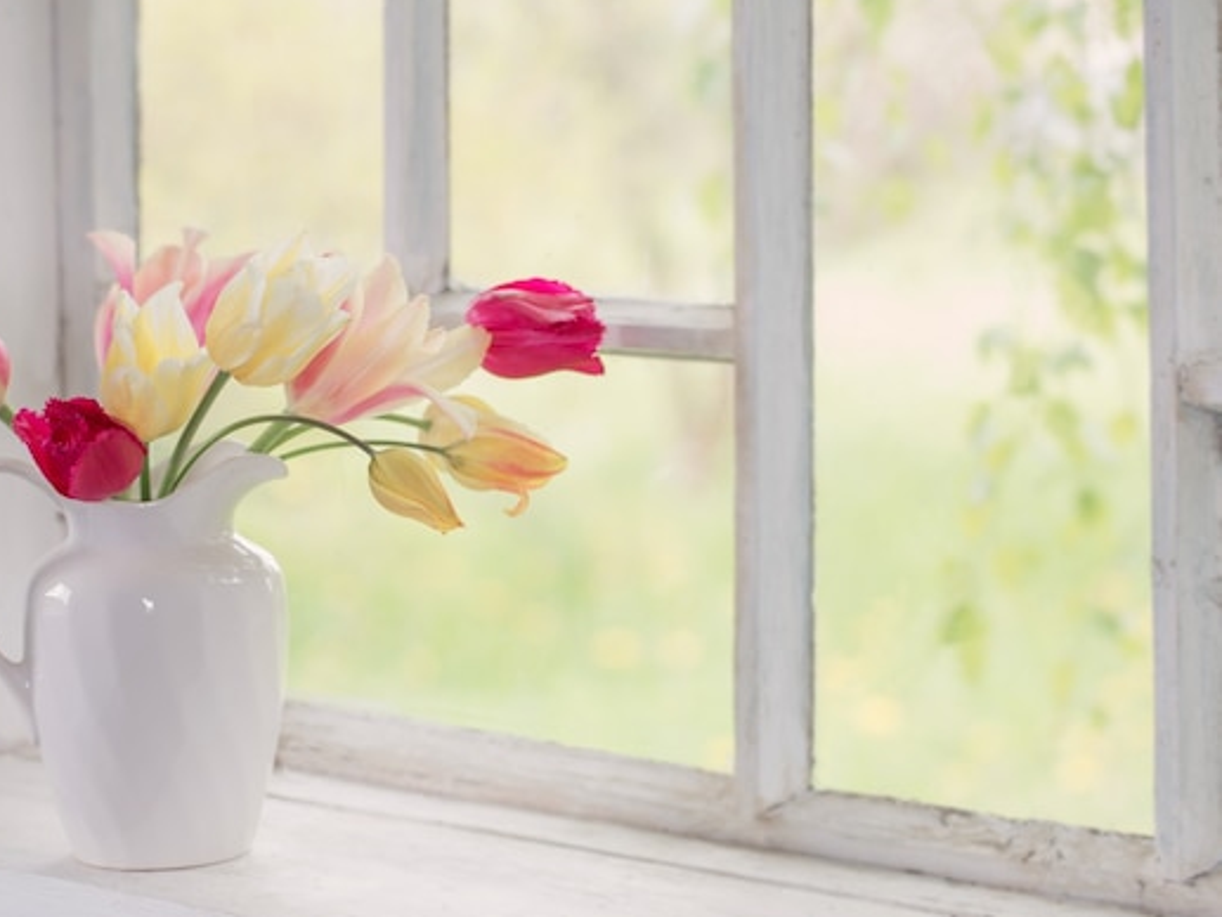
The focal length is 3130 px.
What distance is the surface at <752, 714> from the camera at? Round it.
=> 166cm, roughly.
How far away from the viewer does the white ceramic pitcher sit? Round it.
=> Depth: 158cm.
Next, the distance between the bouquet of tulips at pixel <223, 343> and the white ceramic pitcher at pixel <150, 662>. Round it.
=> It's about 17cm.
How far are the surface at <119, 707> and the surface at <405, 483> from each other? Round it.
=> 18cm or so.
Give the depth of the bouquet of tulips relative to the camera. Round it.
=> About 155cm.
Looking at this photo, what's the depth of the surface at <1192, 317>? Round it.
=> Approximately 150cm.
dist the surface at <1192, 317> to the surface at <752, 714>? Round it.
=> 33cm or so.
